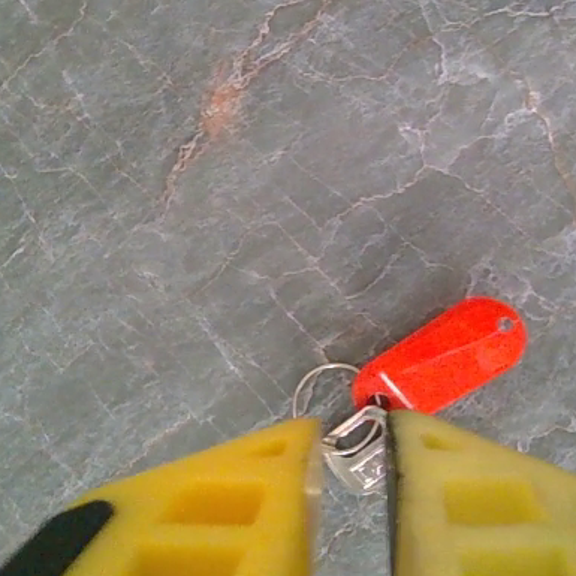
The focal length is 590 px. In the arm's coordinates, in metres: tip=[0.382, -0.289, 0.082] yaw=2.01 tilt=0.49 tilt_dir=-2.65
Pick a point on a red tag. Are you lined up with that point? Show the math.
Red tag: pixel (469, 344)
Where the gripper would land: (360, 366)
Offset right in the picture ≈ 0.028 m
Offset up in the picture ≈ 0.007 m
Picture right, in the arm's axes = (cos(yaw), sin(yaw)) = (cos(2.01), sin(2.01)) = (-0.425, 0.905)
Picture up, in the arm's axes = (-sin(yaw), cos(yaw)) = (-0.905, -0.425)
Move = offset right × picture right + offset up × picture up = 0.028 × (-0.425, 0.905) + 0.007 × (-0.905, -0.425) = (-0.018, 0.022) m
Target = tip + move = (0.382, -0.289) + (-0.018, 0.022) = (0.364, -0.267) m
Length of the move = √((-0.018)² + 0.022²) = 0.028 m
Lined up (within 0.02 m)? 0.028 ≥ 0.02, so no
